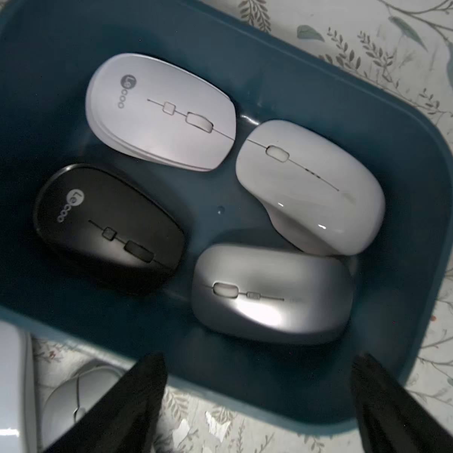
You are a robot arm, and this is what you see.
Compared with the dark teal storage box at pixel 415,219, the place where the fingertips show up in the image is lower.
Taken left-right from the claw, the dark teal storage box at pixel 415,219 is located 3.7 in right.
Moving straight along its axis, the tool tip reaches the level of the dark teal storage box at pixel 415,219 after 3.1 in.
